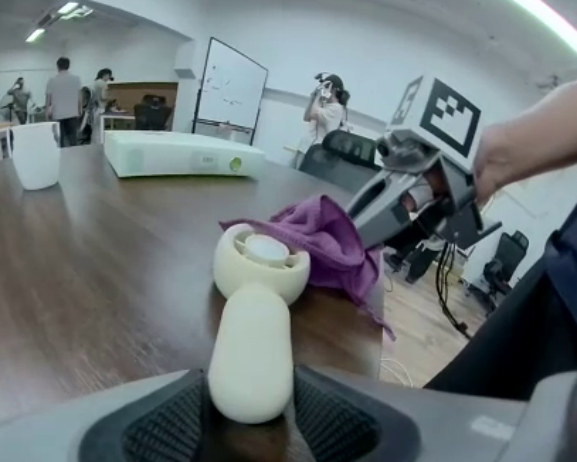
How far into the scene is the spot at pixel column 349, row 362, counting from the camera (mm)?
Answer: Roughly 139 mm
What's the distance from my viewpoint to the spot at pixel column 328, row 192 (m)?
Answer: Roughly 0.653 m
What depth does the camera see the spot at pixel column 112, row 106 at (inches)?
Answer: Roughly 113.1 in
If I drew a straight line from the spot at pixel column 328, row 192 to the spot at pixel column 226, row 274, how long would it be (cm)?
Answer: Roughly 57.2 cm
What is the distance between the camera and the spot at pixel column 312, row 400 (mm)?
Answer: Roughly 72 mm
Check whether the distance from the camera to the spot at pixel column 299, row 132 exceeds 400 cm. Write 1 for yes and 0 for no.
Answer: 0
